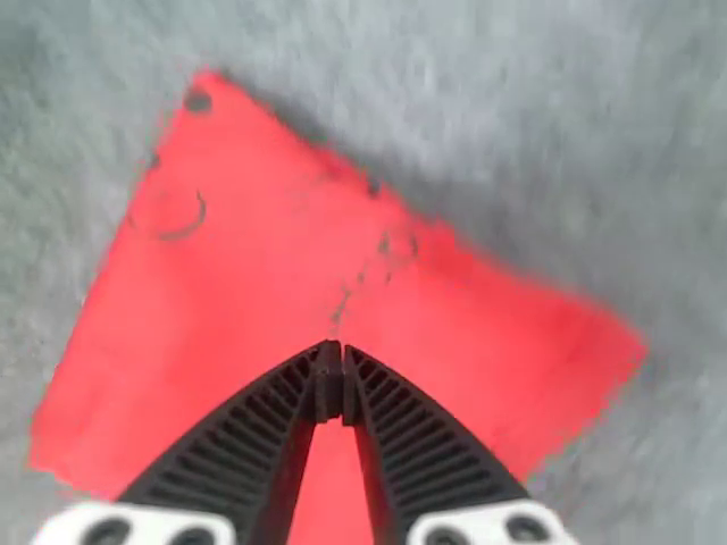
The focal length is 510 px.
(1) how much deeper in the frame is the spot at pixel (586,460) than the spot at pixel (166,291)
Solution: around 3.9 centimeters
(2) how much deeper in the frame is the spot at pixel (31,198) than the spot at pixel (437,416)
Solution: around 7.9 centimeters
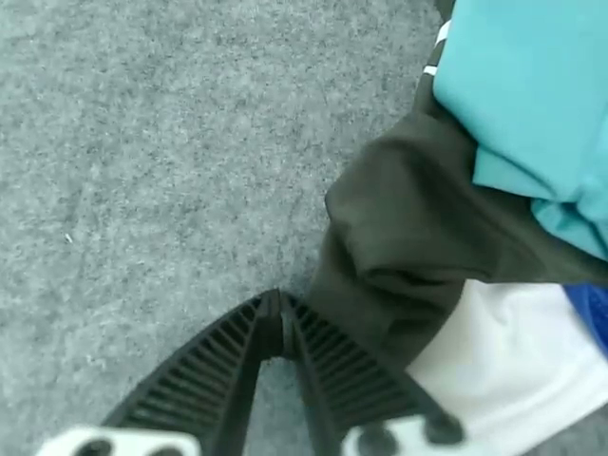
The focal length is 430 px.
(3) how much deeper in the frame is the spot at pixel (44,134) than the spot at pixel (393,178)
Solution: around 3.4 centimeters
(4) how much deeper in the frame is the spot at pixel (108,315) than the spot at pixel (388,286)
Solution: around 2.2 centimeters
